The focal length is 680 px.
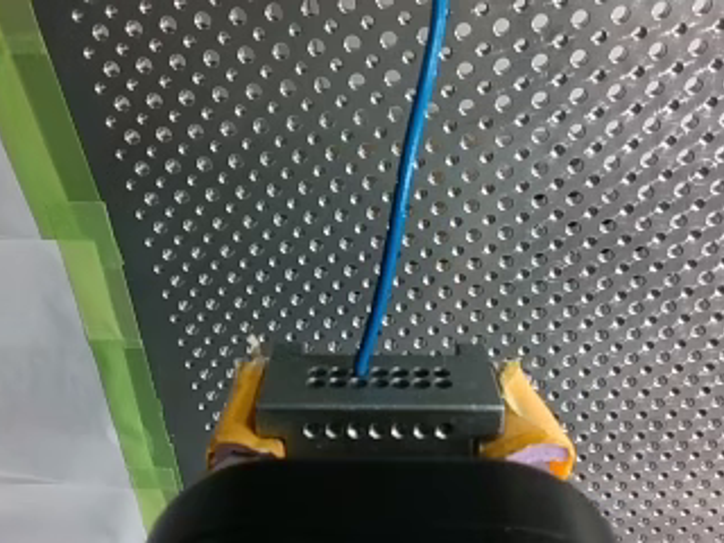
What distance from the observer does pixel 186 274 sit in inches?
18.11

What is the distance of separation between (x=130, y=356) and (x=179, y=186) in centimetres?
14.7

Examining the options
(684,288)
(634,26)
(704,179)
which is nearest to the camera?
(634,26)

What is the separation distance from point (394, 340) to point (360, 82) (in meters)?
0.179

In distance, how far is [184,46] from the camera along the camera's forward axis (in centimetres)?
38.6

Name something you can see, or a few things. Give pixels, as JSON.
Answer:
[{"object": "black connector", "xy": [376, 381]}, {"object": "blue cable", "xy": [403, 193]}]

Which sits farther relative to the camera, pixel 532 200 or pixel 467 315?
pixel 467 315

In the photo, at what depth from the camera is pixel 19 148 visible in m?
0.428

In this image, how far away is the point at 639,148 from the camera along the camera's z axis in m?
0.386

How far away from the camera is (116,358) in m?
0.504

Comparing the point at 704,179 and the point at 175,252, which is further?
the point at 175,252

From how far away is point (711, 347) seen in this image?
0.445 meters

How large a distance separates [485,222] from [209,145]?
174mm

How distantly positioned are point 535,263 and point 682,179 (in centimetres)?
9.6

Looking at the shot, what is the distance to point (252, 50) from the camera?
383 mm

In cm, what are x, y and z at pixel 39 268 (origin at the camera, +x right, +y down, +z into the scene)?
(-22.1, -0.2, 47.2)

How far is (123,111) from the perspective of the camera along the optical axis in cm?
40.9

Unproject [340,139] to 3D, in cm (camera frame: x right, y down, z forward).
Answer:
(-1.3, -7.8, 40.2)
